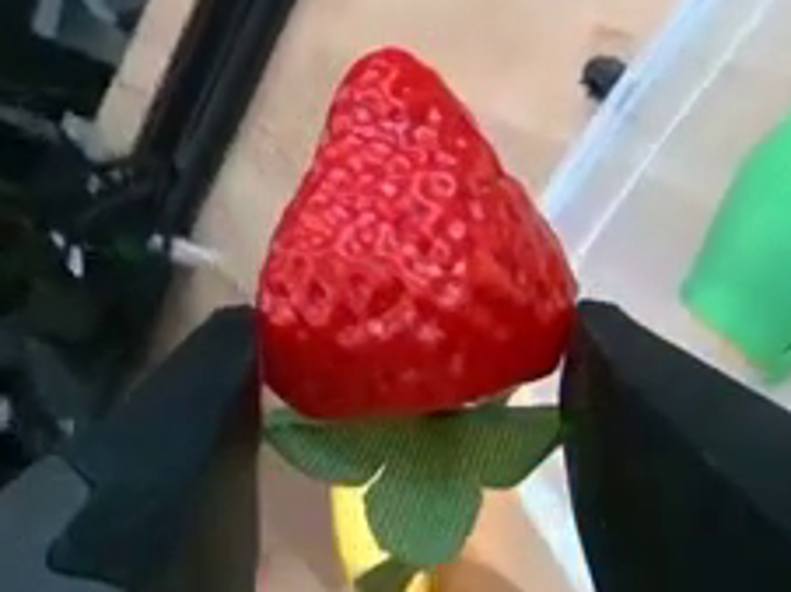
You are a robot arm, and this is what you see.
### Does the red strawberry fit in 1.5 centimeters of space side to side? Answer yes or no.
No.

### How far from the camera would you say the red strawberry is in centimetres?
9.9 centimeters.

